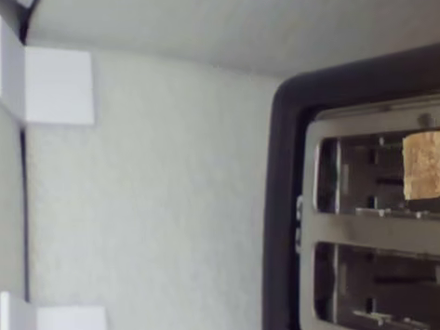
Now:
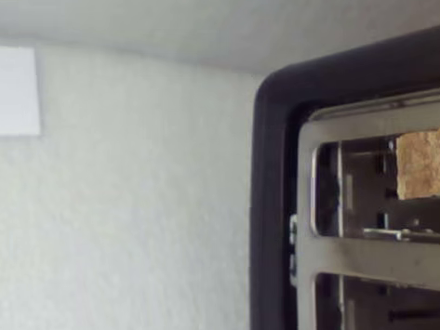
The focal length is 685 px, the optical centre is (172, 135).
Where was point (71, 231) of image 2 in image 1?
[119, 203]
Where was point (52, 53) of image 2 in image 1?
[105, 56]
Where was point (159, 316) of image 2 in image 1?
[188, 275]
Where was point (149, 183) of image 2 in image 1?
[183, 167]
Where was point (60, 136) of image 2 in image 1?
[112, 126]
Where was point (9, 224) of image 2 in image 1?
[71, 195]
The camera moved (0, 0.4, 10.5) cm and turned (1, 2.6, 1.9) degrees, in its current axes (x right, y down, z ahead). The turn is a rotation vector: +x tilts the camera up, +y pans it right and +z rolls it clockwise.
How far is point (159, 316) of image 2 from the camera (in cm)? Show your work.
In image 1: (188, 275)
Lens distortion: small
With the camera's turn undone = (188, 275) rotated by (-1, -2.6, -1.9) degrees = (162, 287)
Shift in y = 287 − 316 = -29 px
Pixels from centre = 287 − 135 = 152 px
Depth = (focal length × move down − pixels from centre × move ahead) / shift = (685 × 0.4 − 152 × 10.5) / (-29) = (274 − 1596) / (-29) = -1322 / (-29) = 45.6 cm
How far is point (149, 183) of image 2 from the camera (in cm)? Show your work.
In image 1: (183, 167)
Lens distortion: small
With the camera's turn undone = (183, 167) rotated by (-1, -2.6, -1.9) degrees = (153, 179)
Shift in x = 153 − 149 = 4 px, too small to triangulate
Estimated depth ≈ 51.6 cm
